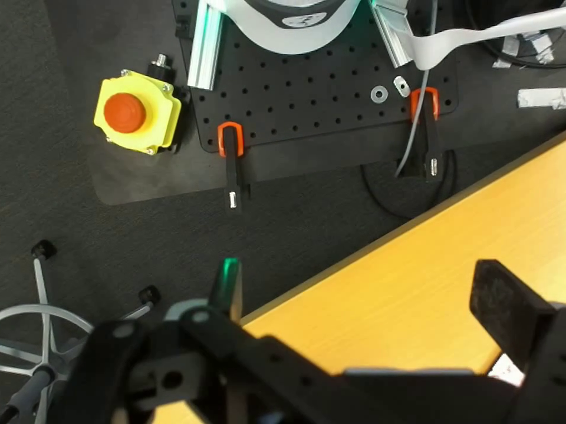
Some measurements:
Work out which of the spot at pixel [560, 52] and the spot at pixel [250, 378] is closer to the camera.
The spot at pixel [250, 378]
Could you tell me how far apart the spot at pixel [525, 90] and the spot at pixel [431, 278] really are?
~0.292 m
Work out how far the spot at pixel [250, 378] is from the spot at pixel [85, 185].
~1.583 m
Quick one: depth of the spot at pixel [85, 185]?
~1.507 m
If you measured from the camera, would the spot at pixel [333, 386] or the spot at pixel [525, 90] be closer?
The spot at pixel [333, 386]
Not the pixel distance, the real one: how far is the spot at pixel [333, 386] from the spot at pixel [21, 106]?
~1.675 m
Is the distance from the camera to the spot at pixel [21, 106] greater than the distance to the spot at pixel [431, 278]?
Yes
